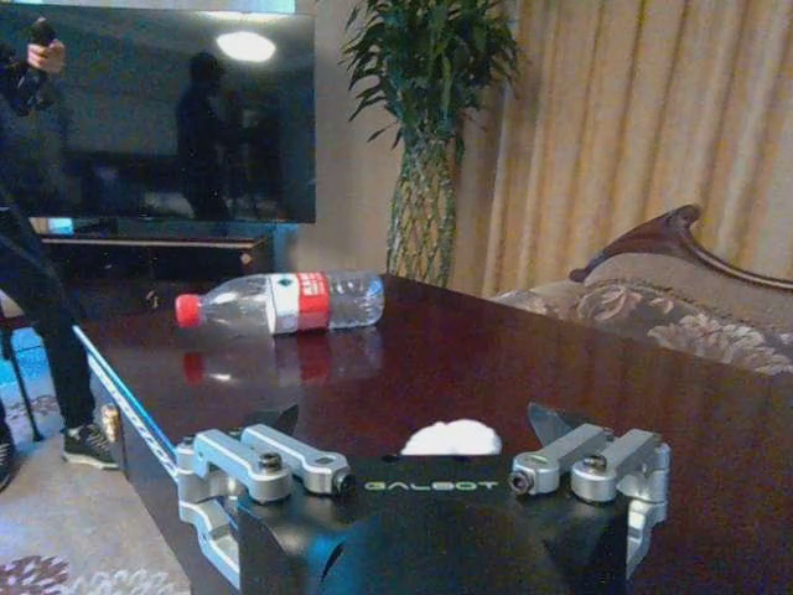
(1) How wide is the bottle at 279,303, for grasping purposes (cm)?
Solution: 5.9 centimeters.
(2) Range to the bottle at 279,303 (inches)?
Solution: 19.0 inches.
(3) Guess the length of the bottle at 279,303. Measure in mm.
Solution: 206 millimeters.
